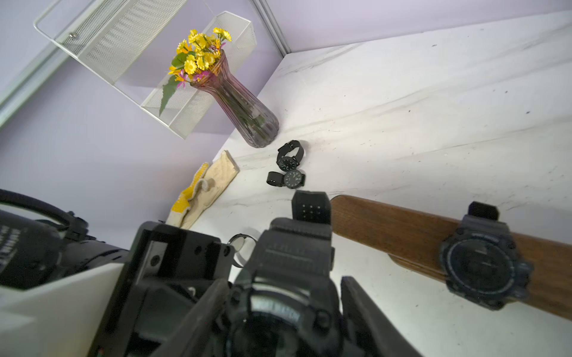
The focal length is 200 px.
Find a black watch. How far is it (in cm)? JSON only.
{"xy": [293, 180], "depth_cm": 41.6}
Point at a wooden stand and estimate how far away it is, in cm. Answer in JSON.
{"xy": [408, 233], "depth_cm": 20.3}
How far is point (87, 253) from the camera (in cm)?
15.3
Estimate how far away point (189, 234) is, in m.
0.140
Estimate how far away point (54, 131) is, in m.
0.437
